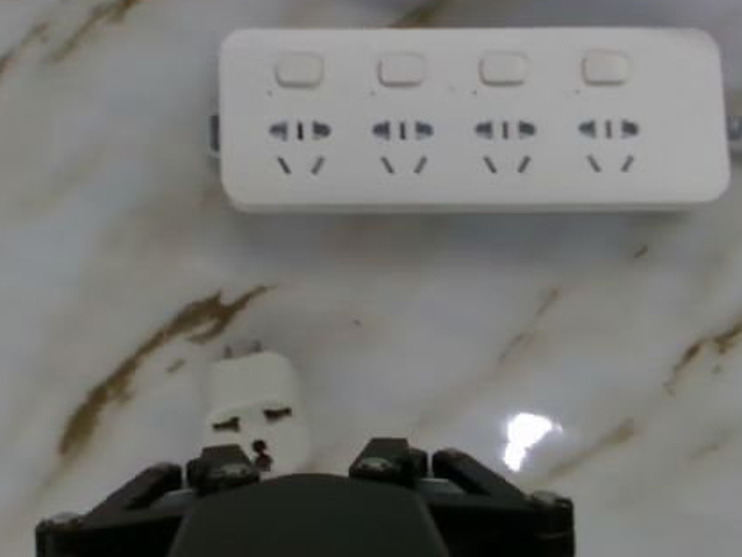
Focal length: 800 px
If the camera image were flipped horizontally, on which side of the power strip located at column 541, row 118 would the white plug located at column 257, row 411 appear, left or right?
Options: right | left
right

If the photo were flipped horizontally, which side would the power strip located at column 541, row 118 be on, left or right?
Options: left | right
left

Hit the white plug located at column 257, row 411 sideways toward the farthest side edge of the frame. Which way is that, right or left?
Options: right | left
right

